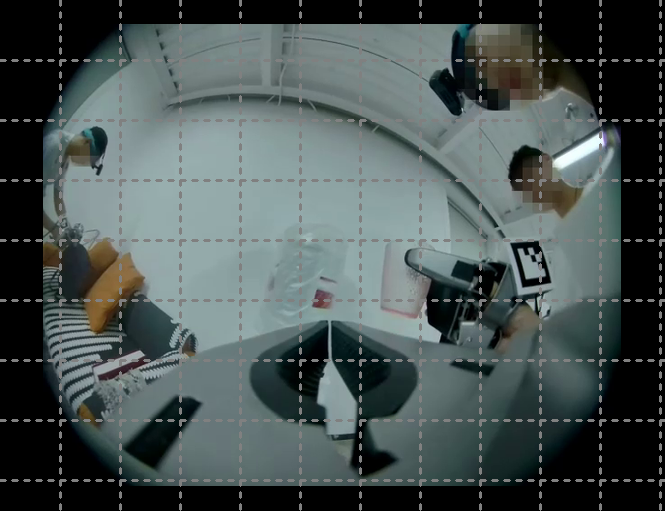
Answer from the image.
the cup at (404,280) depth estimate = 170 millimeters.
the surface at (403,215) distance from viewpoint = 937 millimeters.
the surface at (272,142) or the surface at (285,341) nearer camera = The surface at (285,341).
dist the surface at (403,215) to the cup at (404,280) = 950 millimeters.
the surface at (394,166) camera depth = 1039 millimeters.
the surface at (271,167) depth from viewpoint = 770 millimeters.
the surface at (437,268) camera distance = 132 millimeters.
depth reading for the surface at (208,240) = 604 millimeters.
